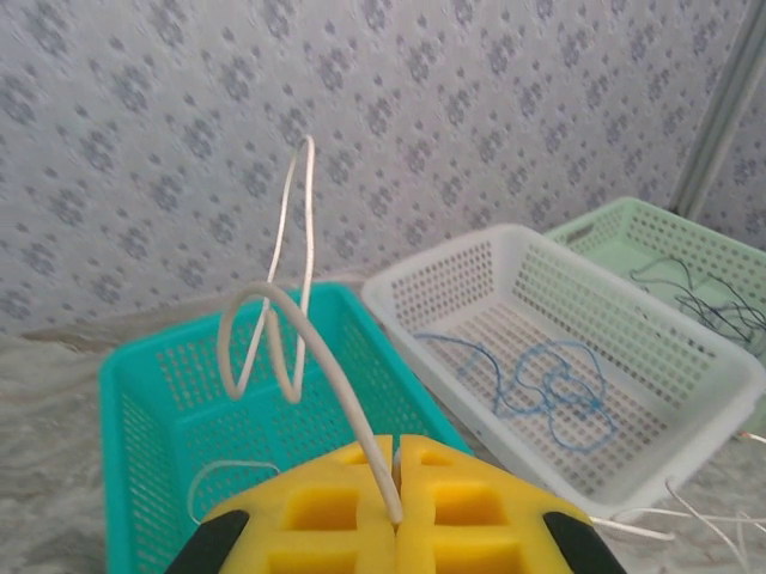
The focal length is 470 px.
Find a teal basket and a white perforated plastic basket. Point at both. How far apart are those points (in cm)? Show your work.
Teal basket: pixel (171, 421), depth ~ 50.7 cm
White perforated plastic basket: pixel (498, 287), depth ~ 66.4 cm
Offset across the image ~ 41.7 cm
Depth offset = 66.4 - 50.7 = 15.7 cm
Straight-line distance = sqrt(offset across the image**2 + depth offset**2) = sqrt(41.7**2 + 15.7**2) = 44.6 cm
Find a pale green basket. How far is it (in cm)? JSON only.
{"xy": [628, 233], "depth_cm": 76.0}
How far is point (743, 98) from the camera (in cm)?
75.8
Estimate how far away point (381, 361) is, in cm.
46.5
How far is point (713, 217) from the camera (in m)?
0.86
